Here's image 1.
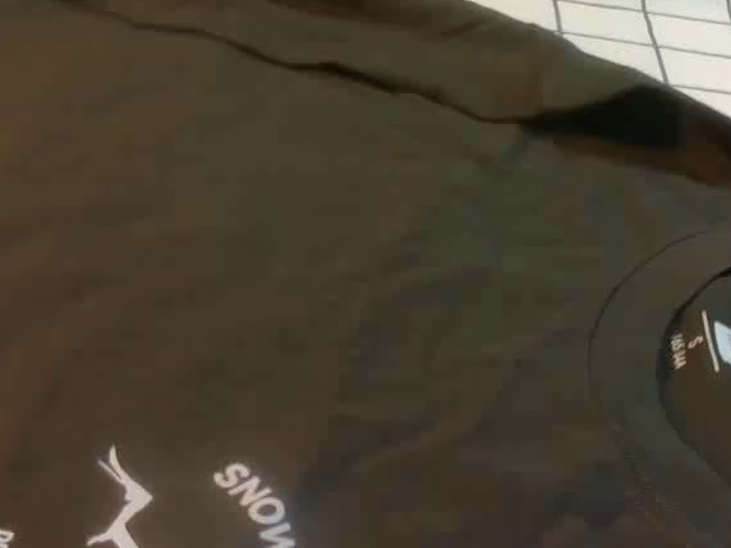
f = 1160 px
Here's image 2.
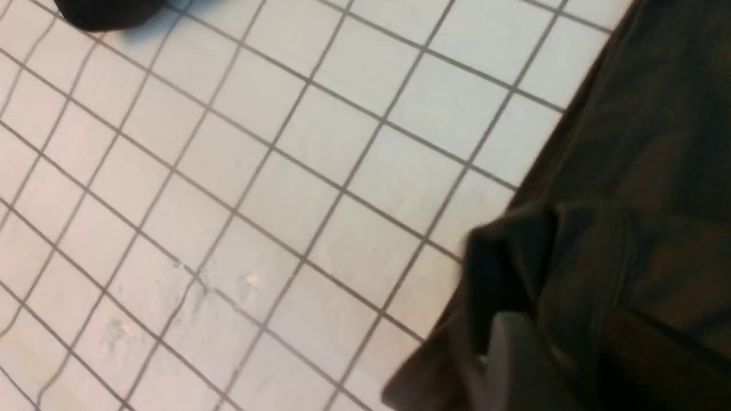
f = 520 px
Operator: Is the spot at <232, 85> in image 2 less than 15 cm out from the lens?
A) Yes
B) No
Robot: B
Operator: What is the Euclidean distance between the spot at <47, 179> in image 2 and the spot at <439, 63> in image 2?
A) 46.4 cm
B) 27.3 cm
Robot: B
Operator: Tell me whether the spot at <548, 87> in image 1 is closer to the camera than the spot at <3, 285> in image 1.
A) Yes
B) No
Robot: B
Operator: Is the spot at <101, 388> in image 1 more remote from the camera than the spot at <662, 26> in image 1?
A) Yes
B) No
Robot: B
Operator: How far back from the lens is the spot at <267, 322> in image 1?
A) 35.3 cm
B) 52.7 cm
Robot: A
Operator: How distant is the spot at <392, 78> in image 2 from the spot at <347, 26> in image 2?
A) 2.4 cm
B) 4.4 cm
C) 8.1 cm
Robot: B
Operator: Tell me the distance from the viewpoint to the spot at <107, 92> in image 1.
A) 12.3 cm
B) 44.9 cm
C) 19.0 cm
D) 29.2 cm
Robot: B
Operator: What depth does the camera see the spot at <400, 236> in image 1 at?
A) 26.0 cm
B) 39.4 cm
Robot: B
